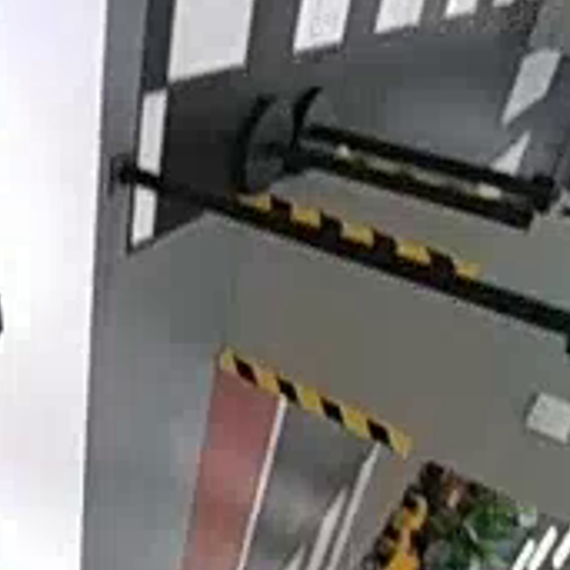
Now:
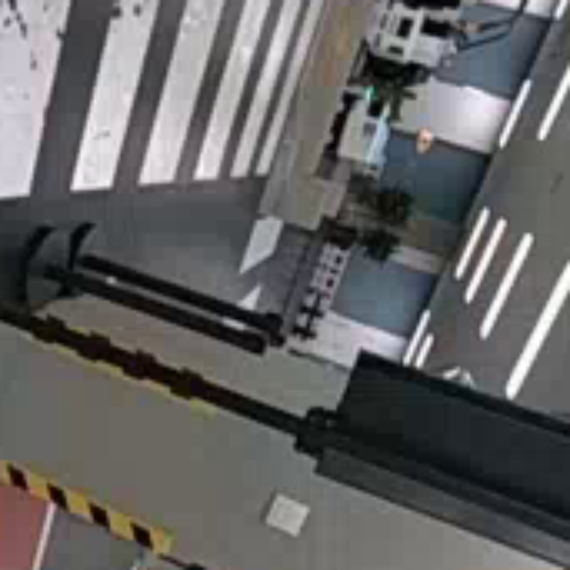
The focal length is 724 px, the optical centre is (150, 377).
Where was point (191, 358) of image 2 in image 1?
[437, 239]
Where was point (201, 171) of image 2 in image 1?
[454, 5]
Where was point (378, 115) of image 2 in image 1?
out of view
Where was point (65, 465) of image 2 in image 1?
[293, 357]
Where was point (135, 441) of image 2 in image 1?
[369, 333]
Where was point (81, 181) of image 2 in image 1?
[306, 37]
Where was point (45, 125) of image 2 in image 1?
out of view
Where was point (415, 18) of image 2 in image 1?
out of view
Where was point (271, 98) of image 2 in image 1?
out of view
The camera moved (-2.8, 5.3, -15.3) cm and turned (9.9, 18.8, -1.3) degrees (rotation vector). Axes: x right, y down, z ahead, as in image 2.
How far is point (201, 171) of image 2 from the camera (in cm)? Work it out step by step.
Same point in image 1: (454, 5)
Lens distortion: small
Without the rotation = (454, 5) rotated by (-9.9, -18.8, 1.3) degrees = (195, 176)
Parallax in x = 195 − 201 = -6 px, too small to triangulate
Estimated depth ≈ 428.0 cm
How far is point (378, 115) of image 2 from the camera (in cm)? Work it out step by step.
Same point in image 1: out of view, so can't triangulate
Estimated depth ≈ 869.9 cm
